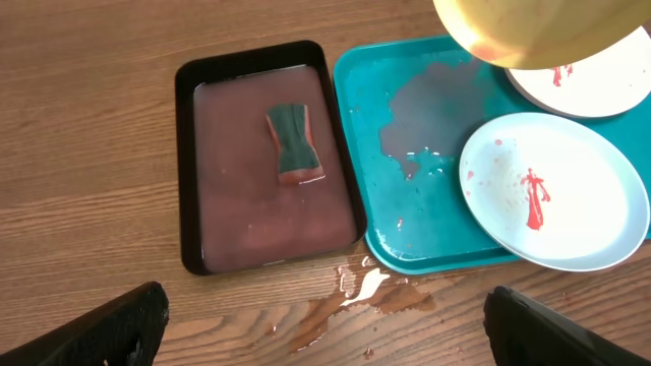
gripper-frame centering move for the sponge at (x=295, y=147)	left 1.4 inches; down 2.2 inches
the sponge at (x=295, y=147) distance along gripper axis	11.1 inches
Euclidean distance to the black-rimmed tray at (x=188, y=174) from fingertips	12.9 inches
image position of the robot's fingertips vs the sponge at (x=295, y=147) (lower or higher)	lower
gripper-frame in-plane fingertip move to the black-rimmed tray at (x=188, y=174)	left 6.2 inches; down 3.3 inches
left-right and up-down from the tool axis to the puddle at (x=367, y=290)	right 1.7 inches; down 6.9 inches
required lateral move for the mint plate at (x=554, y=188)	right
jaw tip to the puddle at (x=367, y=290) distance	10.2 inches
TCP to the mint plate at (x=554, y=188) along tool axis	9.9 inches
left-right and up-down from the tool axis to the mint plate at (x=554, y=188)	right 9.9 inches; down 3.6 inches
